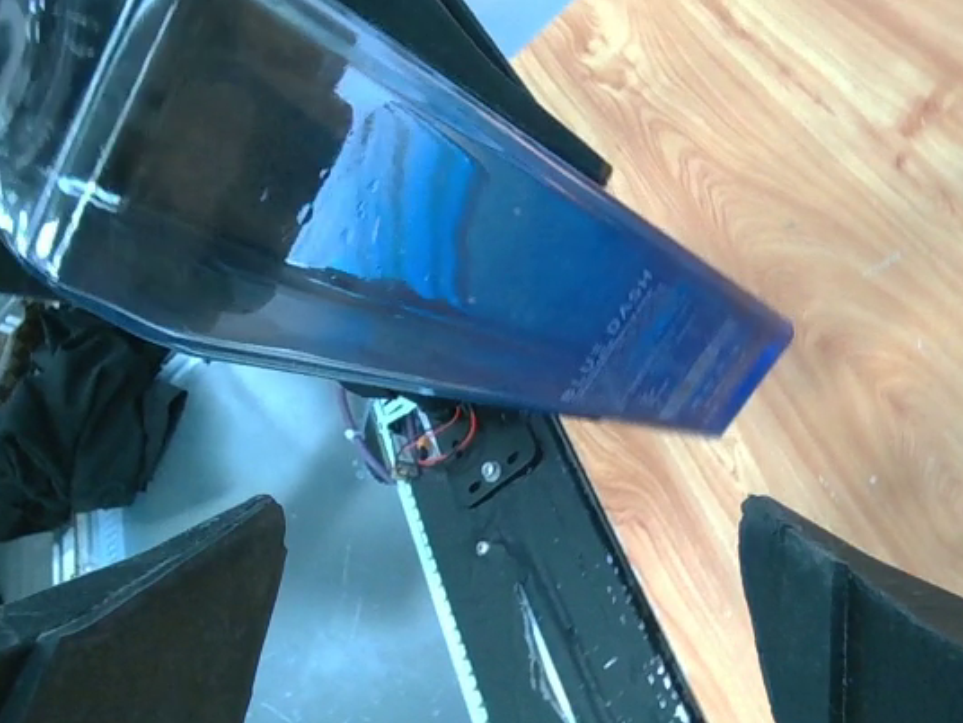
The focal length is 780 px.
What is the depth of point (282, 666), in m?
0.586
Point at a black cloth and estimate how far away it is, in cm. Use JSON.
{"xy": [79, 430], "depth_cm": 75.5}
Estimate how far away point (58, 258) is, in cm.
9.8
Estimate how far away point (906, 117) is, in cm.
44.9
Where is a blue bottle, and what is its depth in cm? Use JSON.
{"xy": [248, 182], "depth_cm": 10.7}
